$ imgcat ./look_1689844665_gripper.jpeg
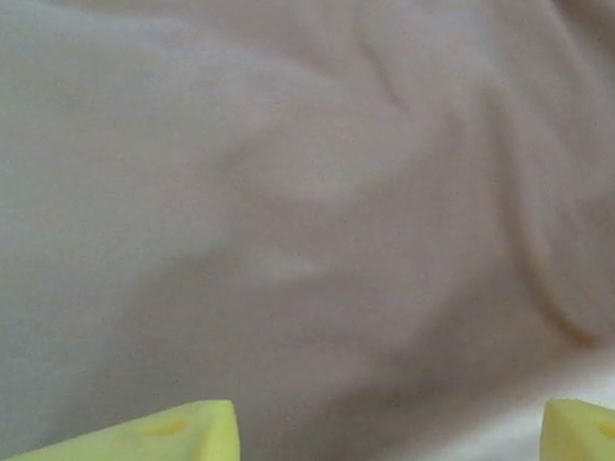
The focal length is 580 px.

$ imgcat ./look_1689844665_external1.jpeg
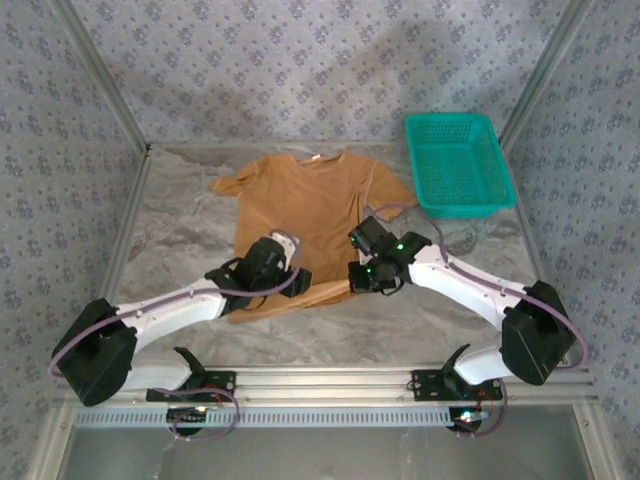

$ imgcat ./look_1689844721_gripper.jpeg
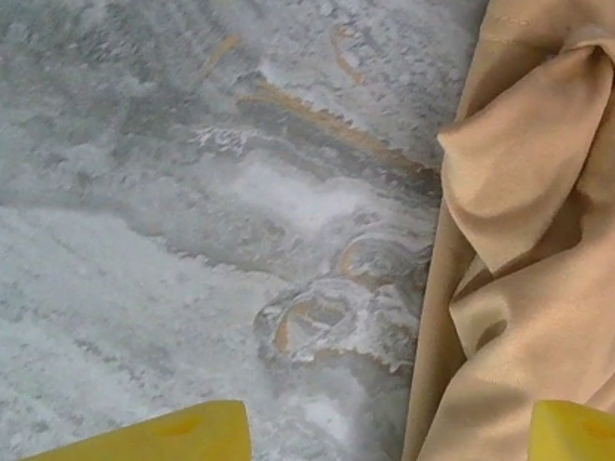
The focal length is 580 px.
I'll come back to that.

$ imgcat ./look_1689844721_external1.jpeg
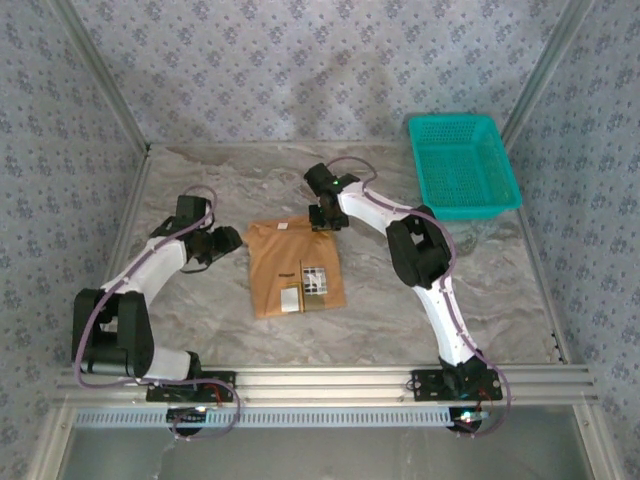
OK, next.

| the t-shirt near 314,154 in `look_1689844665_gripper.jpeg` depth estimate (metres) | 0.19 |
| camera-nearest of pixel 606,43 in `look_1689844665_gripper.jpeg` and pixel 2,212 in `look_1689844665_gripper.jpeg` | pixel 2,212 in `look_1689844665_gripper.jpeg` |
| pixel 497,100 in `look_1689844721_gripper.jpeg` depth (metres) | 0.14 |
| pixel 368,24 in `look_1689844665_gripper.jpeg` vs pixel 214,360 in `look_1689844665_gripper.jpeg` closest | pixel 214,360 in `look_1689844665_gripper.jpeg` |
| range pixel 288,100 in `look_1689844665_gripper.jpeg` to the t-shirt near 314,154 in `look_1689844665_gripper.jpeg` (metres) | 0.02 |
